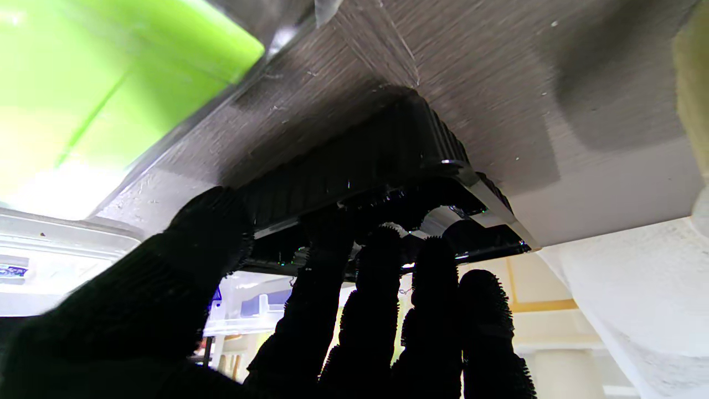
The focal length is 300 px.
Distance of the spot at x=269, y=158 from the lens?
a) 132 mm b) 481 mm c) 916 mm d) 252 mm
a

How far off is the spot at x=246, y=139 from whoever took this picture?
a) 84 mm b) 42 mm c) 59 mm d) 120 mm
d

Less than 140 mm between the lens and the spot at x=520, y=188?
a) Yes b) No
b

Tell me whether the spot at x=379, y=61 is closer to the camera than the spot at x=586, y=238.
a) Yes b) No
a

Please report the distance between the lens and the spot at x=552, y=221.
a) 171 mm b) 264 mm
b

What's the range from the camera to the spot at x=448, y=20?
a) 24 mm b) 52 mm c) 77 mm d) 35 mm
c

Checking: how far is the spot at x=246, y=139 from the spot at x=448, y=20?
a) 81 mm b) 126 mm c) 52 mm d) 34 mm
a

